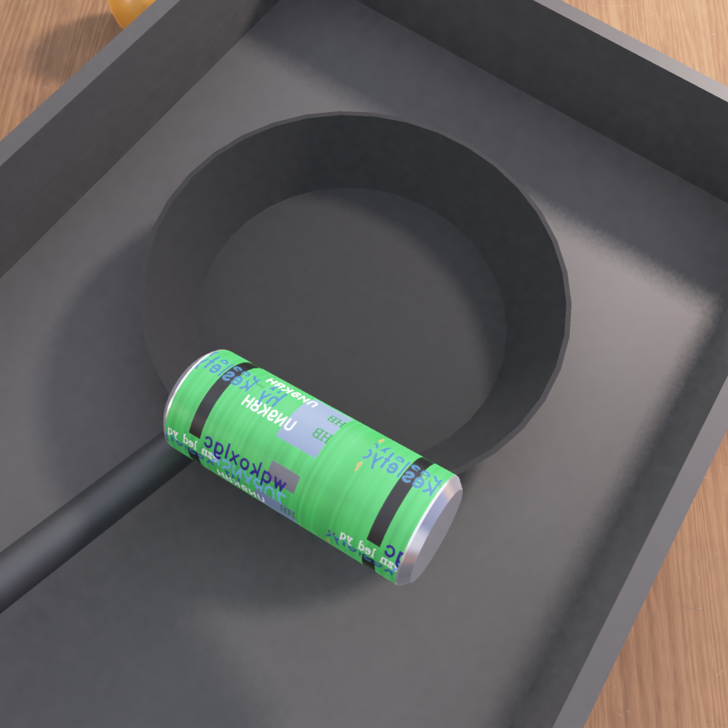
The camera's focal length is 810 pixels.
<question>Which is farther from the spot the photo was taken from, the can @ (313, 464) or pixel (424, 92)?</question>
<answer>pixel (424, 92)</answer>
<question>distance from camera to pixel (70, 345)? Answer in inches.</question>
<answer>18.4 inches</answer>
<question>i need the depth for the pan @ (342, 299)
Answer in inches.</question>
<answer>19.2 inches</answer>
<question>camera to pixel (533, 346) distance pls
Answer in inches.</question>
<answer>18.2 inches</answer>
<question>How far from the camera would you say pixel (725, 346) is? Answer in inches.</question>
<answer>17.9 inches</answer>
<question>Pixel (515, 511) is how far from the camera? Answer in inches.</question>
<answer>17.7 inches</answer>
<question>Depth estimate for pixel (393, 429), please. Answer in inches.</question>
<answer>18.0 inches</answer>
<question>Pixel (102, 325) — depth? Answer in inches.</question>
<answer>18.7 inches</answer>
